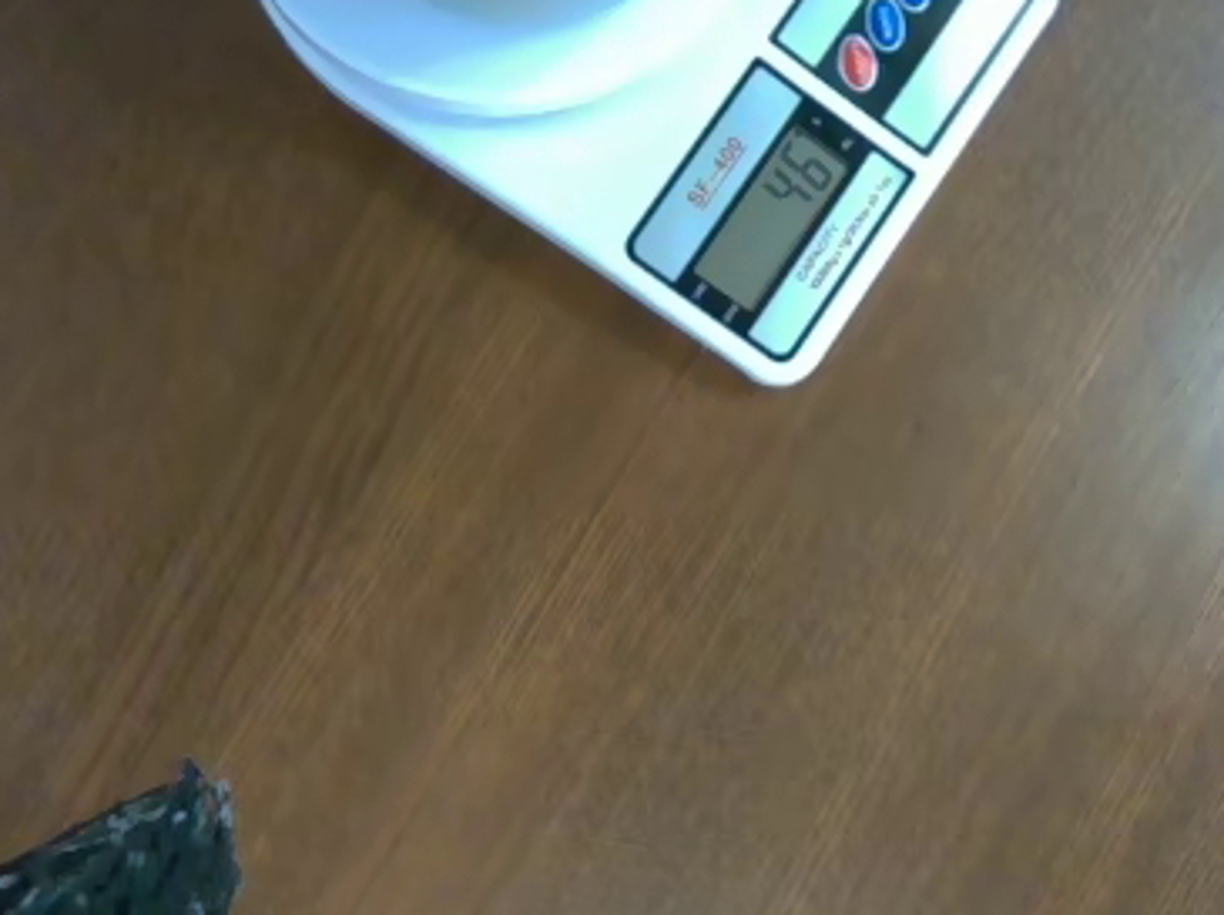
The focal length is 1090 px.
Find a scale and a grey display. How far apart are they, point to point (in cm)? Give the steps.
Scale: pixel (705, 98), depth ≈ 30.4 cm
Grey display: pixel (796, 186), depth ≈ 30.8 cm
Gap across the image ≈ 3.5 cm
Depth gap = 30.8 - 30.4 = 0.4 cm
Distance = sqrt(gap across the image^2 + depth gap^2) = sqrt(3.5^2 + 0.4^2) = 3.5 cm
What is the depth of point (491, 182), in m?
0.300
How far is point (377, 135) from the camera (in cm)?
32.1
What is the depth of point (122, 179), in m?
0.317
